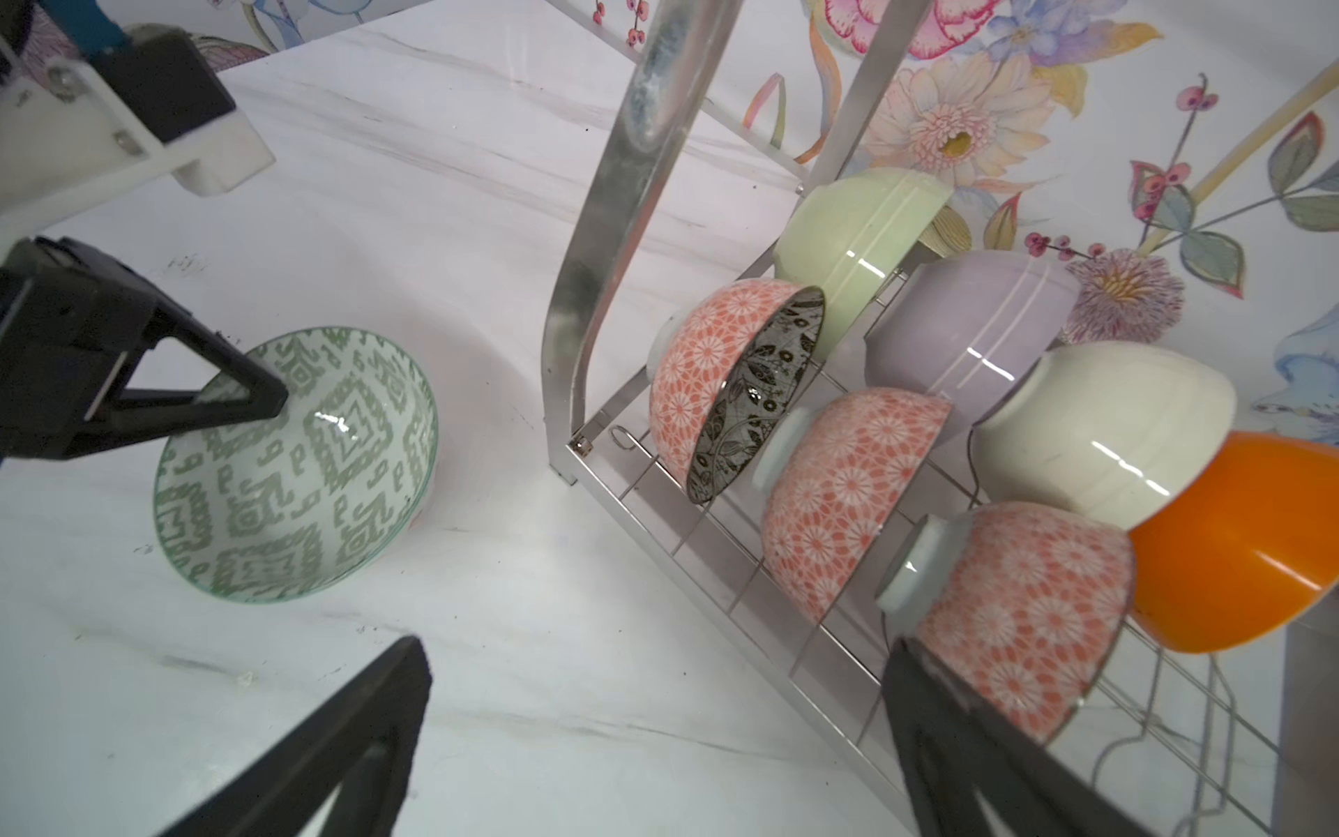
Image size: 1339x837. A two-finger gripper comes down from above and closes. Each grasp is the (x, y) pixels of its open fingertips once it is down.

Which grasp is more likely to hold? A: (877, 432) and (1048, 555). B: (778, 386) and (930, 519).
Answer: B

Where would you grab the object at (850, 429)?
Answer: [[777, 409], [927, 497]]

